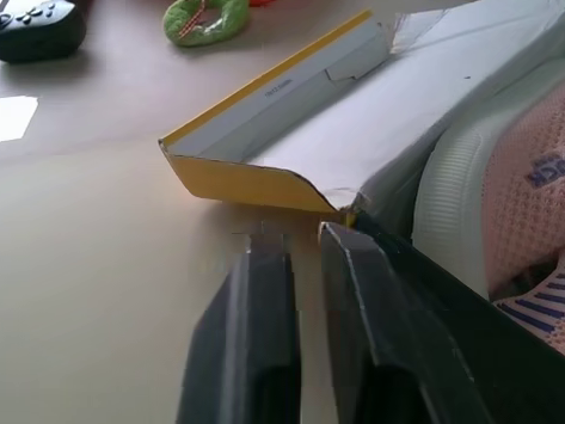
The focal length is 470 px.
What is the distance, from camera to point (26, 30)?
0.342 meters

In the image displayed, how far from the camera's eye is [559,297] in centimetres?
16.1

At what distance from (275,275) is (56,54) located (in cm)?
36.3

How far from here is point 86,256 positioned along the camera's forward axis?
0.758ft

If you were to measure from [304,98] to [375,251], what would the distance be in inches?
6.87

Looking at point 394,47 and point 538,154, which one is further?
point 394,47

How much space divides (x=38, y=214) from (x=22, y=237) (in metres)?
0.016

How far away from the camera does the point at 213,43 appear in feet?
1.203

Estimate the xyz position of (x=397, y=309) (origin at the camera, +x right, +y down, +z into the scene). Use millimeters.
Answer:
(16, 14, 68)

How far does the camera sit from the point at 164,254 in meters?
0.227

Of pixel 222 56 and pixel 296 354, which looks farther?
pixel 222 56

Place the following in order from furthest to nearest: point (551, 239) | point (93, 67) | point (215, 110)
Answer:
point (93, 67), point (215, 110), point (551, 239)

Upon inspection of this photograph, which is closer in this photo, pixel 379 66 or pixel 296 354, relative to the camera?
pixel 296 354

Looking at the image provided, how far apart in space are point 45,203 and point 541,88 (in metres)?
0.248

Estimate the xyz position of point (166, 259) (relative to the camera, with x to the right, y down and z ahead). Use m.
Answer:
(-0.056, 0.023, 0.225)

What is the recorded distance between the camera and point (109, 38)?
1.236 feet

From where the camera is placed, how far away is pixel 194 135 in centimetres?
21.2

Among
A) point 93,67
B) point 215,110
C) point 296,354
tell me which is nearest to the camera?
point 296,354

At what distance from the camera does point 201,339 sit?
6.6cm

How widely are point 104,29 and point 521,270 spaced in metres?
0.366

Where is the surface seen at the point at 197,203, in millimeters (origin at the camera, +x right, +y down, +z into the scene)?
(-45, -4, 246)

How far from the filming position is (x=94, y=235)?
23.8cm

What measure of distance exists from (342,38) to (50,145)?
0.187 metres
